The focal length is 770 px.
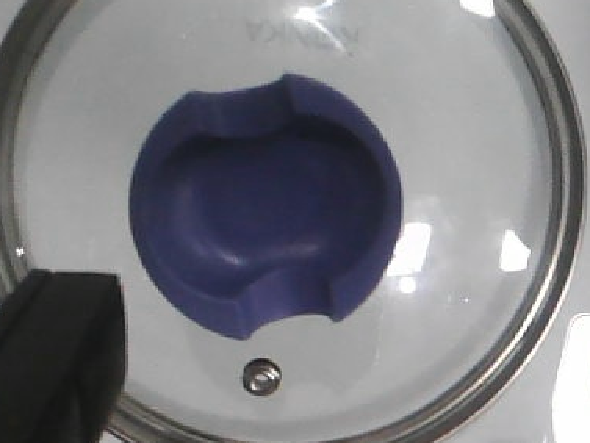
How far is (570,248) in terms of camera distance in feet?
0.72

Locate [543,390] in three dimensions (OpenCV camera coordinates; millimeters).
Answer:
(75, 51, 233)

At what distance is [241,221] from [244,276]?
13mm

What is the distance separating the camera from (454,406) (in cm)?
23.3

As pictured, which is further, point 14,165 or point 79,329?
point 14,165

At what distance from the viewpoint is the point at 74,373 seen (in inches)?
3.49

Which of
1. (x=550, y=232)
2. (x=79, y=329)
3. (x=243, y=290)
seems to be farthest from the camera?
(x=550, y=232)

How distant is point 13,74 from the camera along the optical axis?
0.762 ft

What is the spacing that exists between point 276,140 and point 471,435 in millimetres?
116

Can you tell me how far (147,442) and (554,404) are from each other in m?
0.12

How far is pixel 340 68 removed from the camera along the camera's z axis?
0.740 ft

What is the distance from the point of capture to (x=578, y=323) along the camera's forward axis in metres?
0.23

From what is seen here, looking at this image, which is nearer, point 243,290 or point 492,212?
point 243,290

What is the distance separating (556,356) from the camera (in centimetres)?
23.1

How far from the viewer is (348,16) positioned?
0.22 meters

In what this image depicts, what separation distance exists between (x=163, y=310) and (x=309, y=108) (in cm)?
9.5

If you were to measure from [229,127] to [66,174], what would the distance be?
8.0cm

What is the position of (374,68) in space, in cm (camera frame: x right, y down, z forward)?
(2.4, -4.6, 22.5)

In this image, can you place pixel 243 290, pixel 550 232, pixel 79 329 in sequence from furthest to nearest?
pixel 550 232
pixel 243 290
pixel 79 329

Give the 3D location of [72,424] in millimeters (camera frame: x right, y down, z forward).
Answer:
(-24, 22, 87)

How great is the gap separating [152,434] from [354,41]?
0.427ft

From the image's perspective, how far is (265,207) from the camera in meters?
0.18

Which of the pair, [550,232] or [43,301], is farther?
[550,232]
